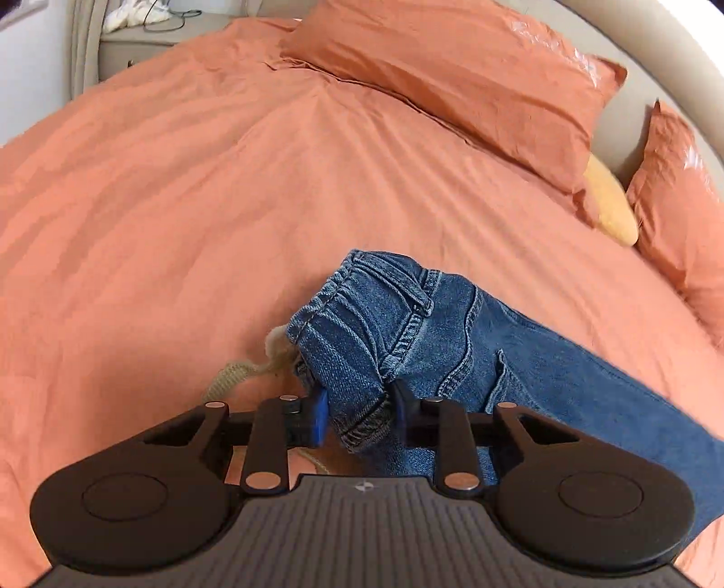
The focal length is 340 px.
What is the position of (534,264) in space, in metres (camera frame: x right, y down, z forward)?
(0.214, -0.053, 0.374)

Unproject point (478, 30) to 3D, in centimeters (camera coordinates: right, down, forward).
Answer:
(21.1, -49.6, 42.5)

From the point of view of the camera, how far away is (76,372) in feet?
0.534

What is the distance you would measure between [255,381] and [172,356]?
0.195 ft

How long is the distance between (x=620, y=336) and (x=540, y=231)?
0.191m

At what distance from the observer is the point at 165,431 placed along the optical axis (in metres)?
0.076

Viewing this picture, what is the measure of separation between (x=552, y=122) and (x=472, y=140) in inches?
6.12

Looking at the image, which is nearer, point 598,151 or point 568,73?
point 568,73

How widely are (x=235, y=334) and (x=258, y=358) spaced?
0.023m

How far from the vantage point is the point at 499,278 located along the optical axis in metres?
0.336

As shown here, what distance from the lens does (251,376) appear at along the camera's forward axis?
0.677 ft

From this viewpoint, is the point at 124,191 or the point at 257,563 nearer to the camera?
the point at 257,563

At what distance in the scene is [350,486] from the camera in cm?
6.1

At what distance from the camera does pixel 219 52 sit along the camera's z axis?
1.528 feet

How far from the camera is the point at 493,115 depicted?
47.2cm

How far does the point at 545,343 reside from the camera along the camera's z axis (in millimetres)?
282

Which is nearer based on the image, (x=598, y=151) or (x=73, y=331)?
(x=73, y=331)
